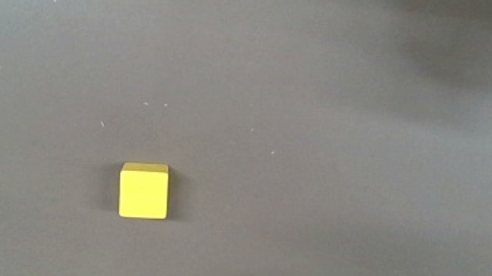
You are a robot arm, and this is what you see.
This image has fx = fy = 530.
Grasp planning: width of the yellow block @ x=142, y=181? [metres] Approximately 0.050 m.
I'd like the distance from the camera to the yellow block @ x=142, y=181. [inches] Looks like 21.8 in.
